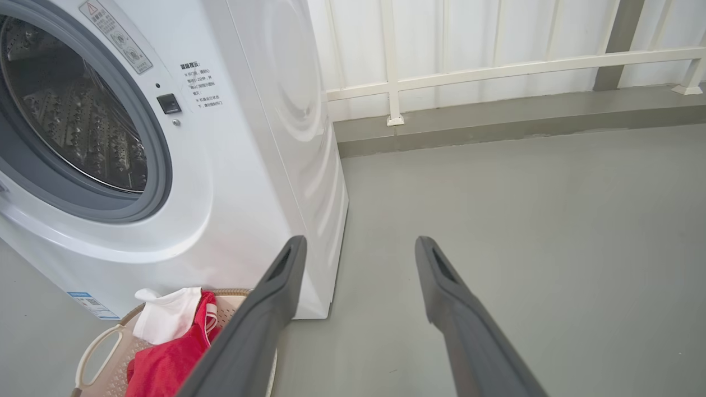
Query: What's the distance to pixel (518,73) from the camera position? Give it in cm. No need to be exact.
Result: 107 cm
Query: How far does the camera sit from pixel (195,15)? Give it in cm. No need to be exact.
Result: 26 cm
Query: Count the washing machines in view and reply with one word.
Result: One
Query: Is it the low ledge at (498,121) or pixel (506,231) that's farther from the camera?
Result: The low ledge at (498,121)
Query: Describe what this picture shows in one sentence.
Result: A gripper's two dark grey fingers reach over a grey floor beside a white front-loading washing machine, with a basket of red and white laundry in front of it and a pale railing along the back.
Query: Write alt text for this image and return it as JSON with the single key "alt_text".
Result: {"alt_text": "Wrist-camera view of a white front-loading washing machine and a laundry basket holding red and white cloth on a grey floor, with two gripper fingers in the foreground."}
